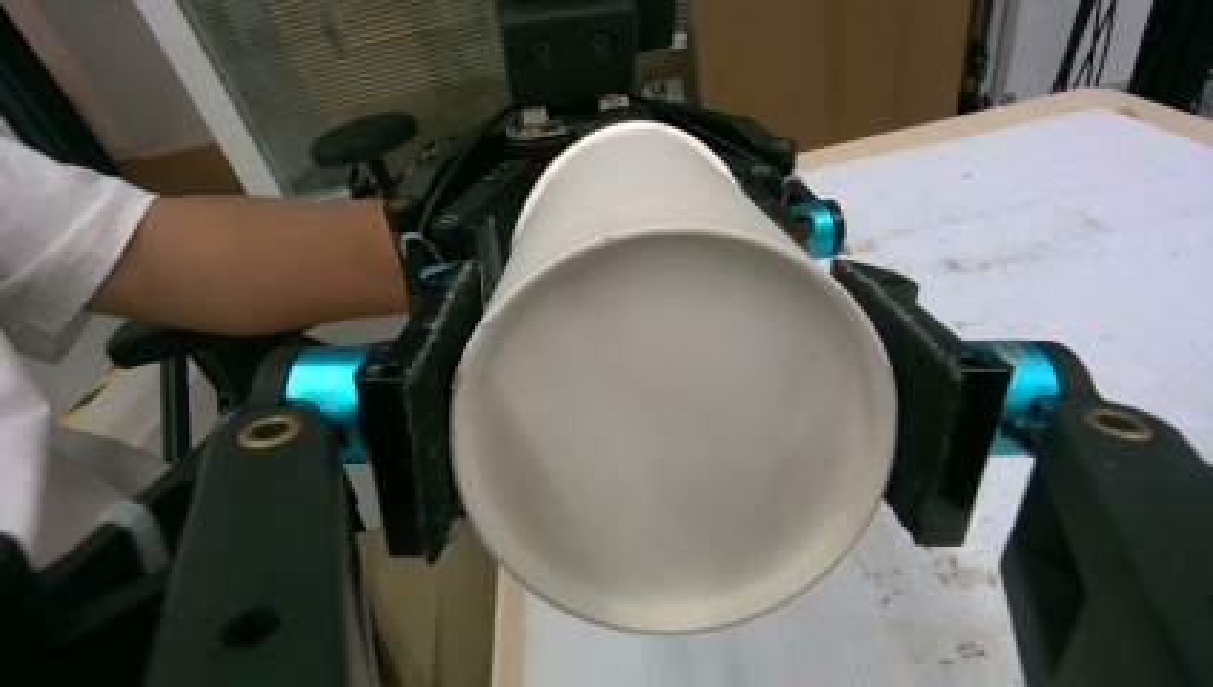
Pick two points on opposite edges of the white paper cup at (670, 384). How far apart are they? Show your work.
True size ≈ 5.5 cm
Opposite edges: (494, 554), (806, 255)
Size in pixels = √((806 − 494)² + (554 − 255)²) = 432 px
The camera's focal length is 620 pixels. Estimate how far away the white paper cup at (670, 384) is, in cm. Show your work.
Depth = focal length × true size / size in pixels = 620 × 5.5 / 432 = 7.9 cm
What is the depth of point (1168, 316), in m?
0.322
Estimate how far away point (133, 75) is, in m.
1.679
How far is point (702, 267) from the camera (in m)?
0.070
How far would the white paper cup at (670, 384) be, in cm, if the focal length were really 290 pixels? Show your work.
Depth = focal length × true size / size in pixels = 290 × 5.5 / 432 = 3.7 cm
